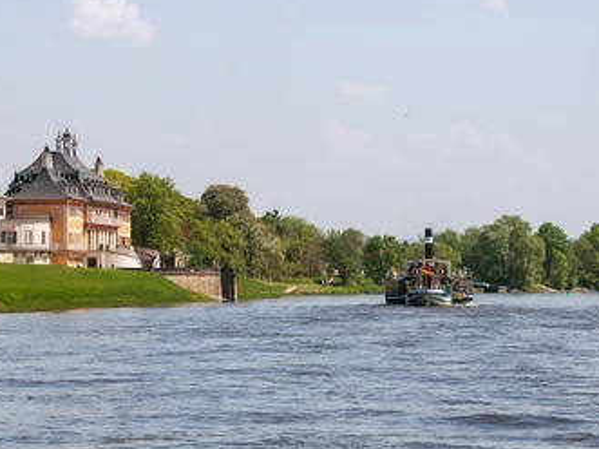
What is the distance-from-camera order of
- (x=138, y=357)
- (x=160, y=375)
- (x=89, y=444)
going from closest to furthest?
1. (x=89, y=444)
2. (x=160, y=375)
3. (x=138, y=357)

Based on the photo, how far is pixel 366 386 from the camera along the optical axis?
137ft

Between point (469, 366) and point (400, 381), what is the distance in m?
6.62

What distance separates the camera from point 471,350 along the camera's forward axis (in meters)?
59.3

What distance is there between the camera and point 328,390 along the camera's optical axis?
4038 cm

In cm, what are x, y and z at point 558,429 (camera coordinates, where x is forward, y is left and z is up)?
(3141, -562, -446)

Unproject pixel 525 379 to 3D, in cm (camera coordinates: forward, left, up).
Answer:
(4414, -692, -473)

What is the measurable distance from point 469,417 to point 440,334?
41.3 m

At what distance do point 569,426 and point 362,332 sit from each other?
146ft

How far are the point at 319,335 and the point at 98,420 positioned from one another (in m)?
40.3

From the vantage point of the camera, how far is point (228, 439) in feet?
97.2

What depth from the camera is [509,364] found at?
5052cm

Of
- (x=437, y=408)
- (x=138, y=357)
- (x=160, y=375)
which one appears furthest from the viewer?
(x=138, y=357)

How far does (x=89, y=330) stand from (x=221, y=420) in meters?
45.0

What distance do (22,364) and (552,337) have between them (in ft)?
101

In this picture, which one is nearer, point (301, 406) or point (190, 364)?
point (301, 406)

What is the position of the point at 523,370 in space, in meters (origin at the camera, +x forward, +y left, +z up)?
(47.83, -7.44, -4.83)

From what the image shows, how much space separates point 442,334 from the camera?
74703 mm

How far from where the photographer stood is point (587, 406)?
1432 inches

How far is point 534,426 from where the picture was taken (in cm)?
3207

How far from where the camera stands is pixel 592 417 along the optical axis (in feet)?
111

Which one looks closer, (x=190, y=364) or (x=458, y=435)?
(x=458, y=435)

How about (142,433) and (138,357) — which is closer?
(142,433)
